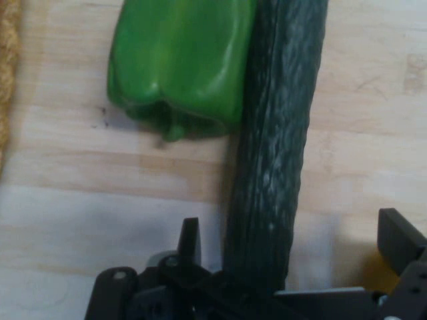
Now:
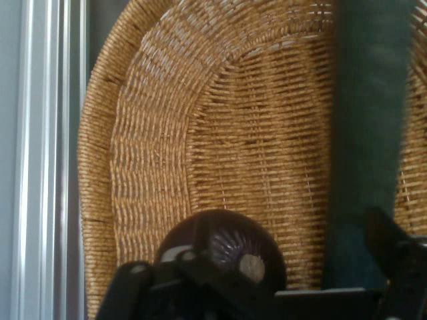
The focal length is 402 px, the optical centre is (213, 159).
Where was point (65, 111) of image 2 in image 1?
out of view
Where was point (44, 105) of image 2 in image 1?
out of view
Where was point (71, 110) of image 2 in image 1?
out of view
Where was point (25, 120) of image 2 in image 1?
out of view
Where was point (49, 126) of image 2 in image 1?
out of view
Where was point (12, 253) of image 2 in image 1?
out of view
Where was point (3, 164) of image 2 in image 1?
out of view
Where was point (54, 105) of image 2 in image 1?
out of view
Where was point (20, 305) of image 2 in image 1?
out of view
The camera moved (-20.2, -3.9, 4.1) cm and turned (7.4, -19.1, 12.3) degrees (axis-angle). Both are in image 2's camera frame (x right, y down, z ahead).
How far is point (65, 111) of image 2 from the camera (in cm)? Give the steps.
In image 1: out of view, so can't triangulate
Depth ≈ 33.4 cm
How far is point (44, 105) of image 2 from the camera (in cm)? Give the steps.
In image 1: out of view, so can't triangulate
Depth ≈ 33.2 cm
